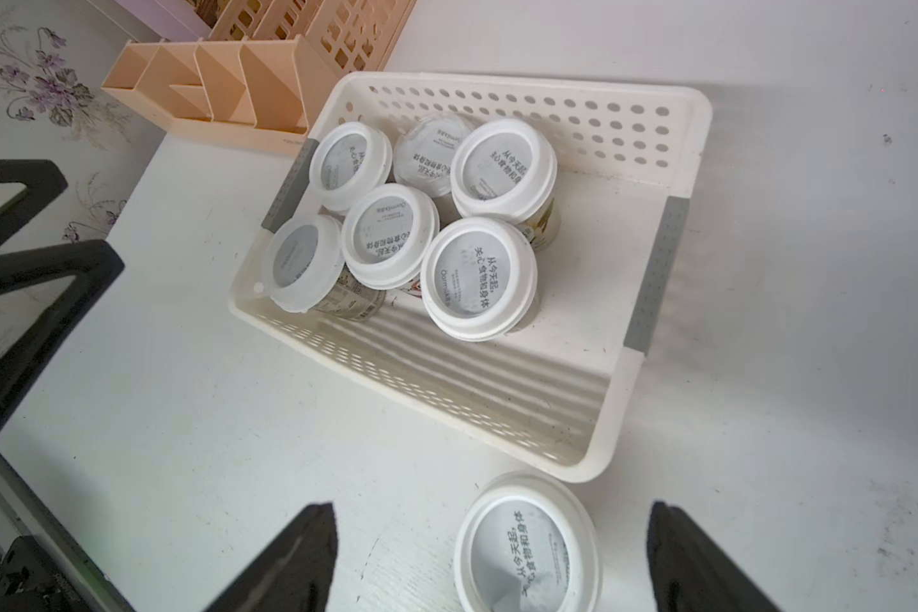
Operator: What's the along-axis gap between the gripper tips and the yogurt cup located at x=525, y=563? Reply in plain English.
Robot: Along the tool axis, the yogurt cup located at x=525, y=563 sits beyond the tool tip by 0.071 metres.
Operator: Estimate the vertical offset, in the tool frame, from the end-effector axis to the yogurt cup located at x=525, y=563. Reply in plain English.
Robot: The TCP, moving up or down in the gripper frame to center on the yogurt cup located at x=525, y=563, needs to go 0.123 metres down.
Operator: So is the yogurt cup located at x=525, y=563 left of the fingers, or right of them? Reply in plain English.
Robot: The side of the gripper that the yogurt cup located at x=525, y=563 is on is the right.
